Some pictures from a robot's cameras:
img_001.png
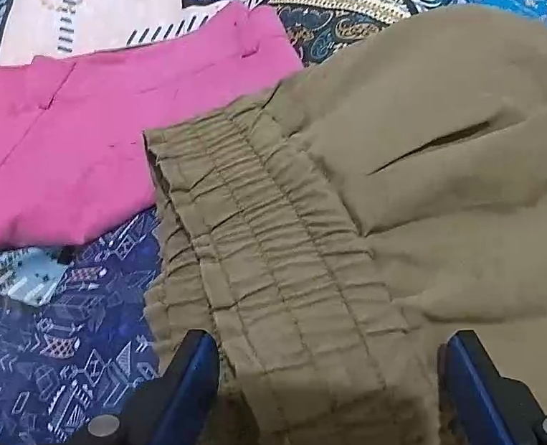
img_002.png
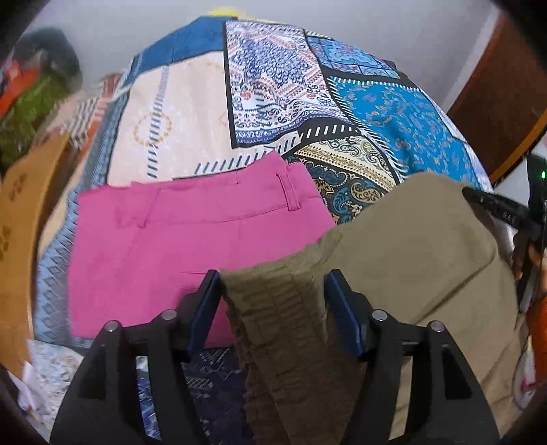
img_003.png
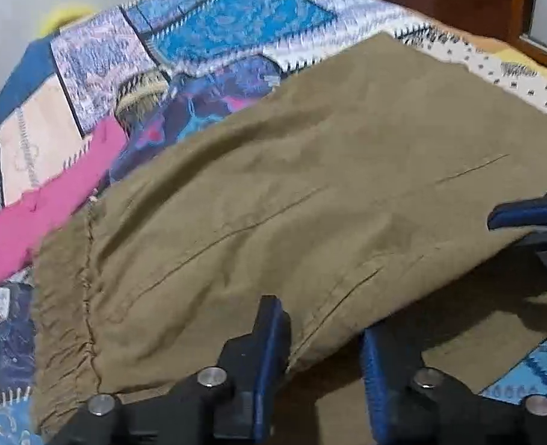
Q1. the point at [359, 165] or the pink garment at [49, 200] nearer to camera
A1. the point at [359, 165]

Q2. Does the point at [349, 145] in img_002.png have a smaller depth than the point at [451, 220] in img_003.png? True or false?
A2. false

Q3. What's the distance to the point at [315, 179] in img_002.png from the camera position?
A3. 19.2 centimetres

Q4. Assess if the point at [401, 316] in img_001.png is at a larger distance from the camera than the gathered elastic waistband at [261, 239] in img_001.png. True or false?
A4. false

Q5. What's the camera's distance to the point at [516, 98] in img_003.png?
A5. 25.6 centimetres

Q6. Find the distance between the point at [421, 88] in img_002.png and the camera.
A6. 124.1 centimetres

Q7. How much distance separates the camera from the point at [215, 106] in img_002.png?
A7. 24.2 centimetres

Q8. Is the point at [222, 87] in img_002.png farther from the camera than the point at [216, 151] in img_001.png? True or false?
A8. true

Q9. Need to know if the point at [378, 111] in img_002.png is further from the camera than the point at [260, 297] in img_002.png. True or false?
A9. true

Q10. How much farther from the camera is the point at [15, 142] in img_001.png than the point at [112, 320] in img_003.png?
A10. 10.0 centimetres

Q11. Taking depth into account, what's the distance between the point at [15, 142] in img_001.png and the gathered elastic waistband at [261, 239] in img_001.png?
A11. 21.1 centimetres

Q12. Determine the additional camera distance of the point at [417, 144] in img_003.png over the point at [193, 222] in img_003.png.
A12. 4.7 centimetres

